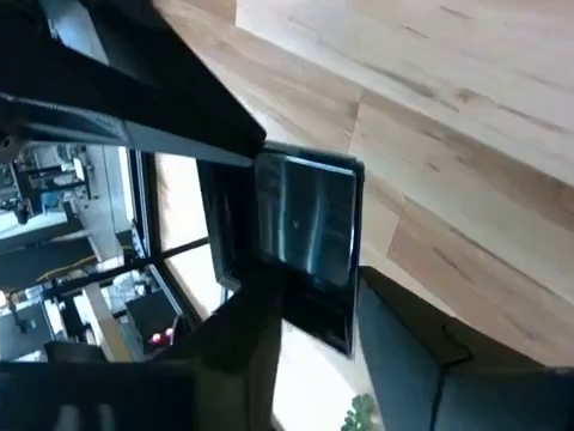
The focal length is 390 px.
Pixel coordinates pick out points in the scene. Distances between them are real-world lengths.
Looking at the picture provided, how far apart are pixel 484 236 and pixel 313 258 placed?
0.365 feet

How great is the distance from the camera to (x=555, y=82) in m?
0.139

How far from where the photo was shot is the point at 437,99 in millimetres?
178

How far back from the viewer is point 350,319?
10.3 cm

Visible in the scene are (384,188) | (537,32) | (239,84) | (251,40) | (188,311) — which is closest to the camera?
(537,32)

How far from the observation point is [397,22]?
0.605 feet

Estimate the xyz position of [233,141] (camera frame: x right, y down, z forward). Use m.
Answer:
(-0.014, -0.019, 0.100)

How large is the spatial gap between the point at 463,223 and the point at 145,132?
151 millimetres

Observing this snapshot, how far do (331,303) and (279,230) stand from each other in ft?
0.081

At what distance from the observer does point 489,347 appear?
6.3cm

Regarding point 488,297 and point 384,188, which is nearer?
point 488,297

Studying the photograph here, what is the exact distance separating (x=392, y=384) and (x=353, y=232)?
0.035m

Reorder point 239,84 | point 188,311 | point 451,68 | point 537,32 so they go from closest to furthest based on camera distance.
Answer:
point 537,32, point 451,68, point 239,84, point 188,311

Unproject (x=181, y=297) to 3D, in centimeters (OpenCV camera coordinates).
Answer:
(-17.1, 13.2, 62.3)

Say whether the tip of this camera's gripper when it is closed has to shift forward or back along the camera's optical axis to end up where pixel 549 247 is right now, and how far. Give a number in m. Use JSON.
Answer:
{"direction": "forward", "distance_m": 0.046}

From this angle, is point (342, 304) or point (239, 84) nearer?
point (342, 304)

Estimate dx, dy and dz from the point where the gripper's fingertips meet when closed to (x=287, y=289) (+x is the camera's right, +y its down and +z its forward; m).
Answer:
(-0.011, 0.002, 0.005)

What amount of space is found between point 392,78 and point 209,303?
413 mm

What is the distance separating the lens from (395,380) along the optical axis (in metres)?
0.077

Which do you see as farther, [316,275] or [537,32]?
[537,32]

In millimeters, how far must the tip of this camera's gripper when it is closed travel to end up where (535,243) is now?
106

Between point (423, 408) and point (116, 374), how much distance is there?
0.053 meters

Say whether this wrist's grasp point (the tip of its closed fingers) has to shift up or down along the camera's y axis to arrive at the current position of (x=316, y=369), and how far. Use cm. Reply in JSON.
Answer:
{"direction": "down", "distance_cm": 11.4}

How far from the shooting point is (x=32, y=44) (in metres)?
0.087

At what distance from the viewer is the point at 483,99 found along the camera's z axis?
0.161 metres

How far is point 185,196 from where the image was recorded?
503mm

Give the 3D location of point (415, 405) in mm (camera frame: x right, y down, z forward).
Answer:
(23, 34, 68)
